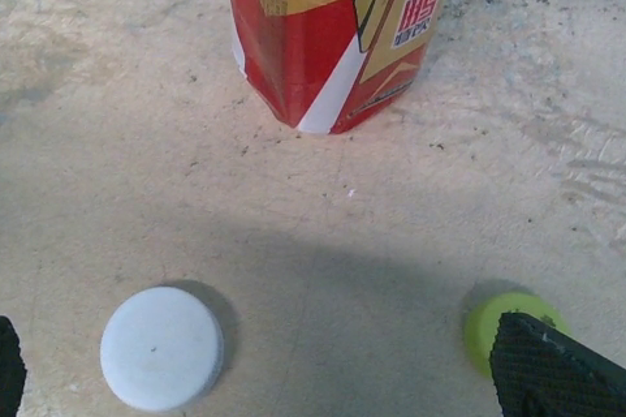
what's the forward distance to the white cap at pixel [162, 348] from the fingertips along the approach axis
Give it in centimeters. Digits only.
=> 4.9
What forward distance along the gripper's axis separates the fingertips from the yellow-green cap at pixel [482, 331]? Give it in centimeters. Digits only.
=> 5.2
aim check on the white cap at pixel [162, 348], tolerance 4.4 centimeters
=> nope
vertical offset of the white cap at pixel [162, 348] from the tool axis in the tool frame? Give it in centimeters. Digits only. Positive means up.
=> -5.5
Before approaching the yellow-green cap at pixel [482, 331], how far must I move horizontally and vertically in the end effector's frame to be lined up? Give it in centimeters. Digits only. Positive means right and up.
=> [7.3, -4.9]
